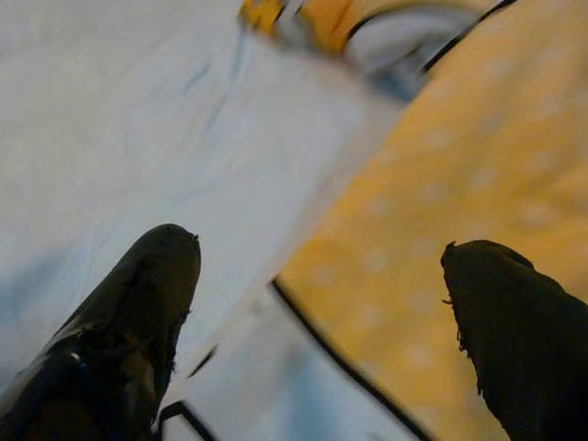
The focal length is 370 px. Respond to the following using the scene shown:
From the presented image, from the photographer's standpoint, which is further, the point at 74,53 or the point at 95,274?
the point at 74,53

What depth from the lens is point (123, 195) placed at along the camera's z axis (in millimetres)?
264

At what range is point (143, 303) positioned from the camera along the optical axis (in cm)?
6.8

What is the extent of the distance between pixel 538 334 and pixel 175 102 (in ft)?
1.015

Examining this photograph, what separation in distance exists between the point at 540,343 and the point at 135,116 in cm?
31.9

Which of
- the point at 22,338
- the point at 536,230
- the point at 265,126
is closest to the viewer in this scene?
the point at 536,230

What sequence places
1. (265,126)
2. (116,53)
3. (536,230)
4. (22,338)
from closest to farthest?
(536,230)
(22,338)
(265,126)
(116,53)

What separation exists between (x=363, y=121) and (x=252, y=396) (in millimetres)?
198

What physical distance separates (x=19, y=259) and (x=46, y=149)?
9.9 centimetres

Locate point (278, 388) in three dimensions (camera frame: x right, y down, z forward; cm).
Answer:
(-0.8, 8.1, 17.6)

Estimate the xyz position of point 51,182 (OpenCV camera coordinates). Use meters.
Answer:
(-0.182, -0.027, 0.278)

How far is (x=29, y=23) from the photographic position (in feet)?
1.358

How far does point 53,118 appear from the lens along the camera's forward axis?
0.318 m

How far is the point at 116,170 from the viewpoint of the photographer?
27.8cm

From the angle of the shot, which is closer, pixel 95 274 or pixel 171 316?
pixel 171 316

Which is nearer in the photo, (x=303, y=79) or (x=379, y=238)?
(x=379, y=238)

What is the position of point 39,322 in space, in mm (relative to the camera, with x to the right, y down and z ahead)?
(-156, 64, 227)

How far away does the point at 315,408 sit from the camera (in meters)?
0.169

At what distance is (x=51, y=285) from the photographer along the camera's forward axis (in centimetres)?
23.5

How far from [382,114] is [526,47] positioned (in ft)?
0.354

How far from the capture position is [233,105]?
0.304 m

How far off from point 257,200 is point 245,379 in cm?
11.3

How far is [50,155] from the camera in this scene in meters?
0.294
